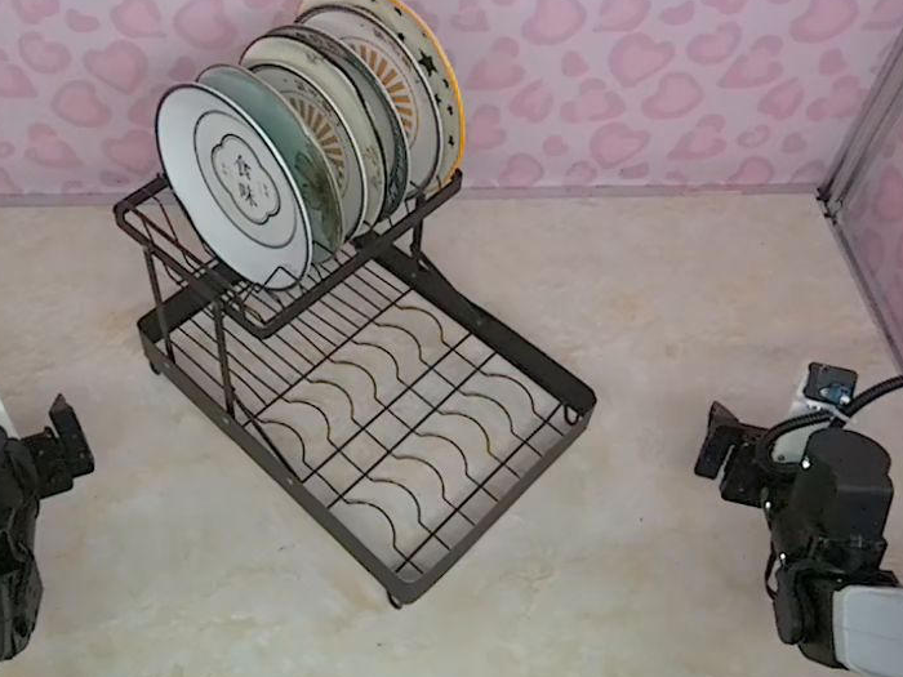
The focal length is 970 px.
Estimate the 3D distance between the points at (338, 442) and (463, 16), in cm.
48.8
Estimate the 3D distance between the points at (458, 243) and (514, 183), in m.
0.13
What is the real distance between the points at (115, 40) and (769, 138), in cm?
80.5
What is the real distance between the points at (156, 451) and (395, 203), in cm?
36.8
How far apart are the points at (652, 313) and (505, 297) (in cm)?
17.0
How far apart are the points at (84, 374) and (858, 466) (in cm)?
75.4
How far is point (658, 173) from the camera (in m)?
1.25
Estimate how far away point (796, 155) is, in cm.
122.5
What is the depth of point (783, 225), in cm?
120.8
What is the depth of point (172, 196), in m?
0.91
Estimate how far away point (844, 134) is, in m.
1.20
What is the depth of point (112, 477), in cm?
98.3
